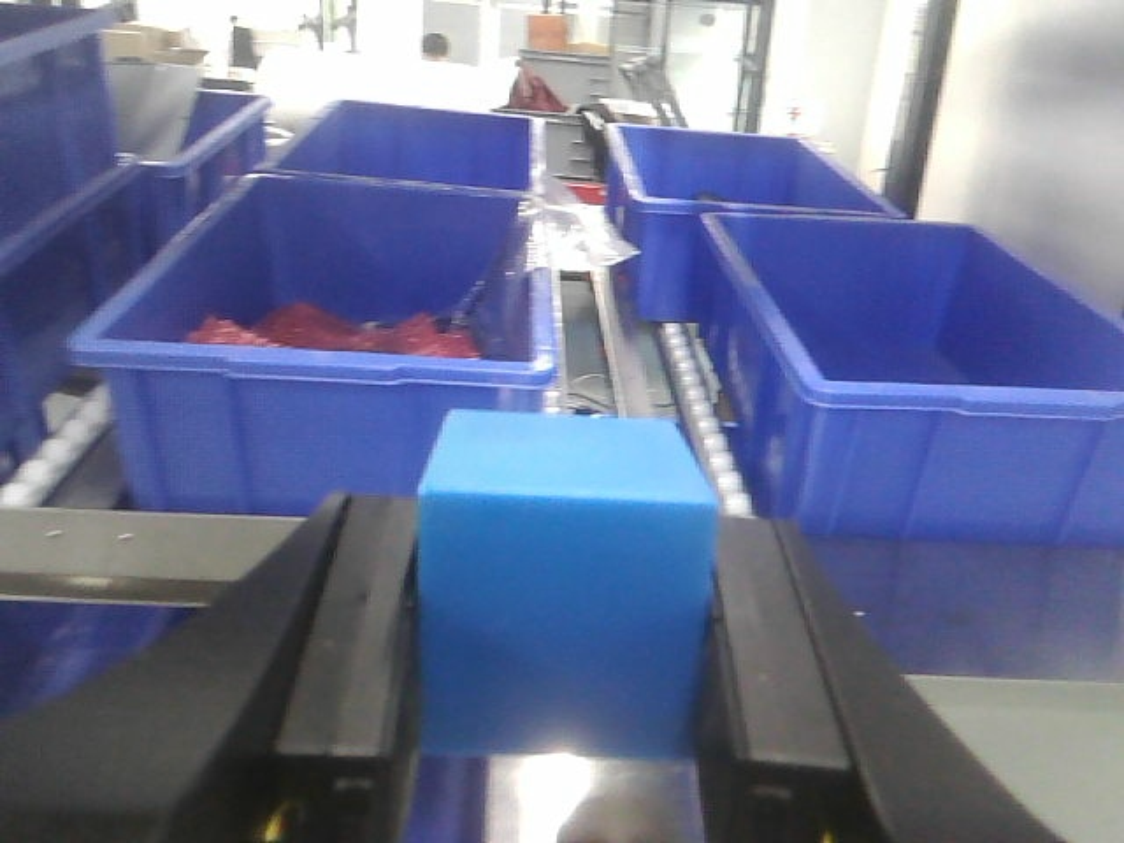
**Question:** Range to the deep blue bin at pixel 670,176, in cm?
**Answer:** approximately 150.0 centimetres

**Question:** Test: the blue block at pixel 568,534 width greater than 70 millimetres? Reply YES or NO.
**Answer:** NO

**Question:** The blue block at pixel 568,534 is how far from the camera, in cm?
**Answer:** approximately 9.4 centimetres

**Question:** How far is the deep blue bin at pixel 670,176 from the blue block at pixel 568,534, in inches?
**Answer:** approximately 58.0 inches

